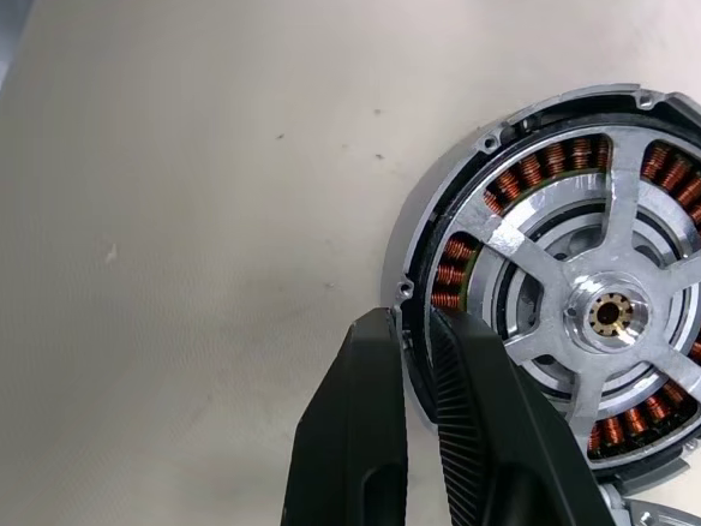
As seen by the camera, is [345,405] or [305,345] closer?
[345,405]

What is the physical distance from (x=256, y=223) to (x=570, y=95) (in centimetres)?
8.3

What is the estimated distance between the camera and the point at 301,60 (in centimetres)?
12.5

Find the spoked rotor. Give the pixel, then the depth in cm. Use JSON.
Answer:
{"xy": [610, 312], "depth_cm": 11.6}

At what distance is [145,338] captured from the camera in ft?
0.380

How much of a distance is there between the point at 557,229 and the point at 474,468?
0.075m

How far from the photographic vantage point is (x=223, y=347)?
0.120 m

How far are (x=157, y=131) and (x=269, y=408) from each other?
2.95 inches

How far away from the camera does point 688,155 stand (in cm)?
11.6

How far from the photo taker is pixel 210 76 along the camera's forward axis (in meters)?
0.120

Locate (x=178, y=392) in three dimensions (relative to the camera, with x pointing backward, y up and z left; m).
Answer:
(-0.117, -0.032, 0.043)

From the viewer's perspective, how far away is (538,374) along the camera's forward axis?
121 mm

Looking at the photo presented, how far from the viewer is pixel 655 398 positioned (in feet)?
0.402

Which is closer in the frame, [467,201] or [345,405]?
[345,405]

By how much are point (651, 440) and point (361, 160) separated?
0.107 metres

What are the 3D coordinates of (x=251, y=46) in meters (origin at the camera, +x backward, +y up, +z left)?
(-0.122, 0.055, 0.025)

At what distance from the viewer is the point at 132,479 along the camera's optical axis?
11.4 centimetres

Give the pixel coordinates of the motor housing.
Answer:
(400, 255)
